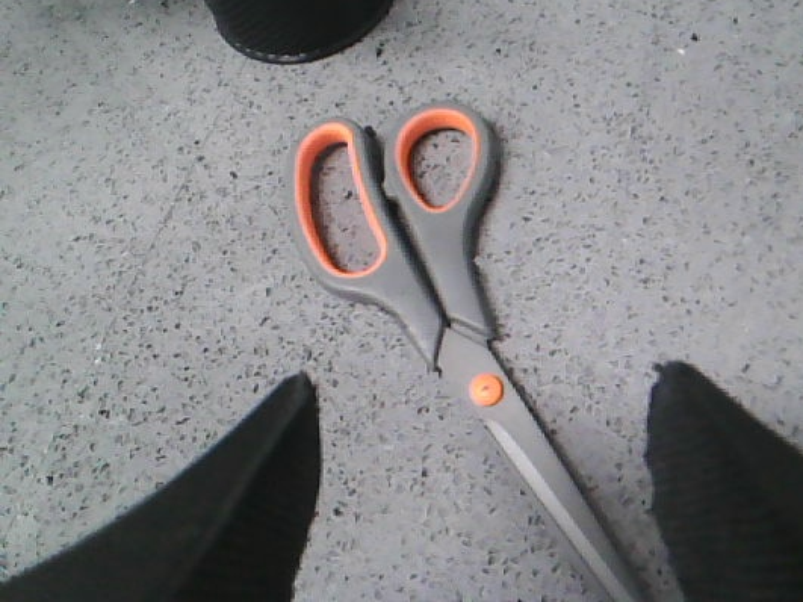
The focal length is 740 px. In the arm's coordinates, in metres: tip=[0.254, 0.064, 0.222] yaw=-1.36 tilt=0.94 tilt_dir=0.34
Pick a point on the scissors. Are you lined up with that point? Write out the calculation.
Scissors: at (421, 276)
Spot straight below the gripper: (563, 537)
Offset right in the picture ≈ -0.039 m
Offset up in the picture ≈ 0.080 m
Picture right, in the arm's axes = (cos(yaw), sin(yaw)) = (cos(-1.36), sin(-1.36)) = (0.209, -0.978)
Picture up, in the arm's axes = (-sin(yaw), cos(yaw)) = (0.978, 0.209)
Move = offset right × picture right + offset up × picture up = -0.039 × (0.209, -0.978) + 0.080 × (0.978, 0.209) = (0.070, 0.055) m
Goal = tip + move = (0.254, 0.064) + (0.070, 0.055) = (0.324, 0.119) m
Distance to move = √(0.070² + 0.055²) = 0.089 m
Lined up (within 0.02 m)? 0.089 ≥ 0.02, so no
